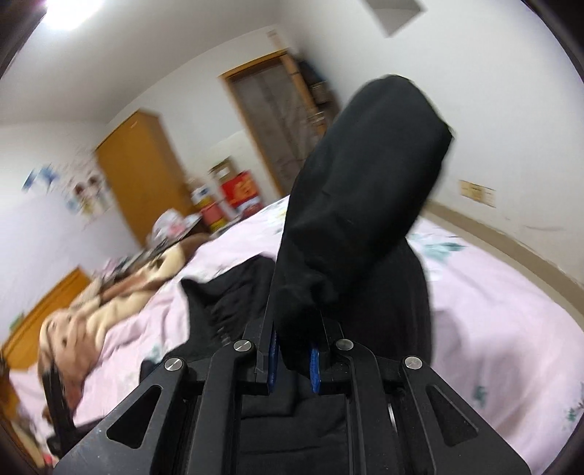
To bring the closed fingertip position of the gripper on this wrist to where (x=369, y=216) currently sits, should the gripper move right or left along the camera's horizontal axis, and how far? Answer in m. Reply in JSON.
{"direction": "right", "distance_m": 0.026}

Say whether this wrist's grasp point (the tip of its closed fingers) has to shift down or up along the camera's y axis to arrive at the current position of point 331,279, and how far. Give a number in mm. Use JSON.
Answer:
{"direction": "up", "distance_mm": 23}

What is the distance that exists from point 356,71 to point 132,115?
2.294 m

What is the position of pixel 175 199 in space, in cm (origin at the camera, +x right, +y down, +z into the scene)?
(-123.2, -49.0, 214.6)

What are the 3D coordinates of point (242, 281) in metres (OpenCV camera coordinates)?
(-0.115, 0.086, 0.529)

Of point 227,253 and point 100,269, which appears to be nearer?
point 227,253

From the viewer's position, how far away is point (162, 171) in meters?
2.026

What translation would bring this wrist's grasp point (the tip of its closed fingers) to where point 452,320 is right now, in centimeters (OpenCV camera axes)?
(21.5, 6.4, 10.1)

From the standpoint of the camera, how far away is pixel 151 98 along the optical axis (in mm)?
2064

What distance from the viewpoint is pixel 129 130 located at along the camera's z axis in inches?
69.85

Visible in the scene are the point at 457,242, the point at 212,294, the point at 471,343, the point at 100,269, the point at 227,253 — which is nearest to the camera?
the point at 471,343

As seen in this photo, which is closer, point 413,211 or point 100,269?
point 413,211

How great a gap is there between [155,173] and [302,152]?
1.887 m

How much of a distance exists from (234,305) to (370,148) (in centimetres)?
47.3

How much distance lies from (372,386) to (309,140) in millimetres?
3126

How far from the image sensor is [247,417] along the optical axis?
25.8 centimetres

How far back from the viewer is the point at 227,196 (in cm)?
258.1

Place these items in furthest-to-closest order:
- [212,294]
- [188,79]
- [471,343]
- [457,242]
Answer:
[188,79]
[212,294]
[457,242]
[471,343]

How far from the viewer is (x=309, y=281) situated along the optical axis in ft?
0.270

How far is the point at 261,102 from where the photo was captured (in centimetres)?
252.2

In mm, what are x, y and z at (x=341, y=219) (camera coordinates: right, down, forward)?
(18, -9, 79)

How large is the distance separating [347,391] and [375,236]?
0.054 meters

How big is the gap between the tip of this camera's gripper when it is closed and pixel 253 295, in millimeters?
337

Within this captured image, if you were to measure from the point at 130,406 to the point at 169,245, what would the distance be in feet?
6.470

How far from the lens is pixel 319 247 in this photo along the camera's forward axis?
8.3 cm

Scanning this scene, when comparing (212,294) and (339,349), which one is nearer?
(339,349)

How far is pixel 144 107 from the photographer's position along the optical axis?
2093 mm
